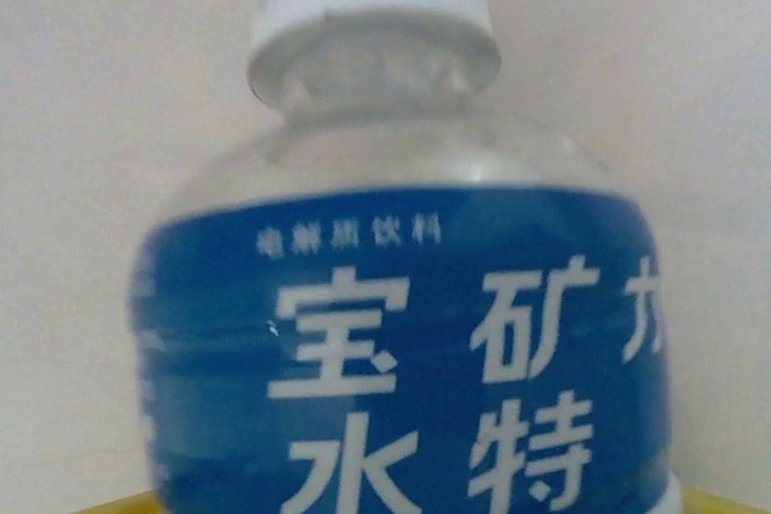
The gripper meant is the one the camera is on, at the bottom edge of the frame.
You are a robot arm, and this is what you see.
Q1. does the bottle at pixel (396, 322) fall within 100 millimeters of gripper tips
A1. Yep.

